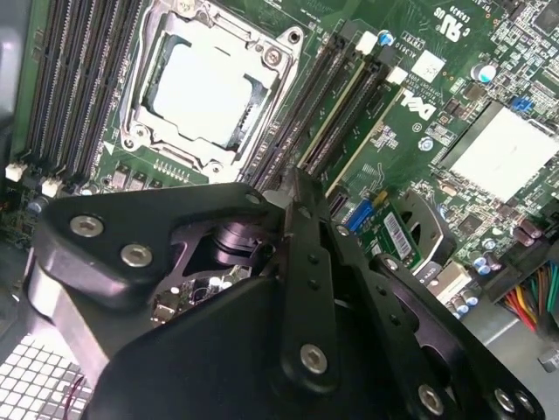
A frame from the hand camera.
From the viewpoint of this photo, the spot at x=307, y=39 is 17.0 centimeters away.
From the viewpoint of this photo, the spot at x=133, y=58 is 17.5 centimeters away.
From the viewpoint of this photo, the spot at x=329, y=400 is 6.3 centimeters away.
